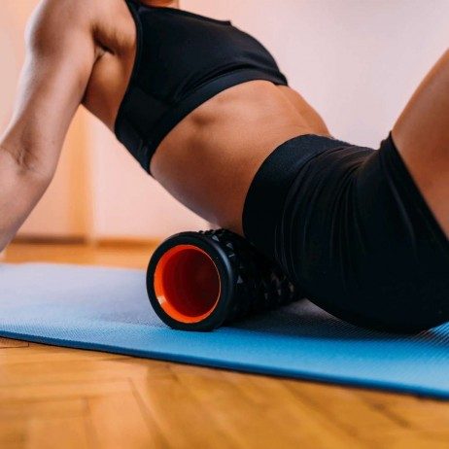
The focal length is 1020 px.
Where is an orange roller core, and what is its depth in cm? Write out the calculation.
Location: (187, 284)
Endpoints: (180, 245), (194, 322)
Apparent size = √((194 − 180)² + (322 − 245)²) = 78 px
Physical size ≈ 11.8 cm
Depth = focal length × physical size ÷ apparent size = 1020 × 11.8 ÷ 78 = 154.3 cm
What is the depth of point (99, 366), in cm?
128.9
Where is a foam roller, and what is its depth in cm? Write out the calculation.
Location: (213, 280)
Endpoints: (147, 278), (302, 295)
Apparent size = √((302 − 147)² + (295 − 278)²) = 156 px
Physical size ≈ 22.8 cm
Depth = focal length × physical size ÷ apparent size = 1020 × 22.8 ÷ 156 = 149.1 cm
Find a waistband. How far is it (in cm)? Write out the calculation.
Location: (278, 187)
Endpoints: (247, 238), (310, 134)
Apparent size = √((310 − 247)² + (238 − 134)²) = 122 px
Physical size ≈ 16.7 cm
Depth = focal length × physical size ÷ apparent size = 1020 × 16.7 ÷ 122 = 139.6 cm
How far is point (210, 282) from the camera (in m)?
1.576
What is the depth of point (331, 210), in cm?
132.7
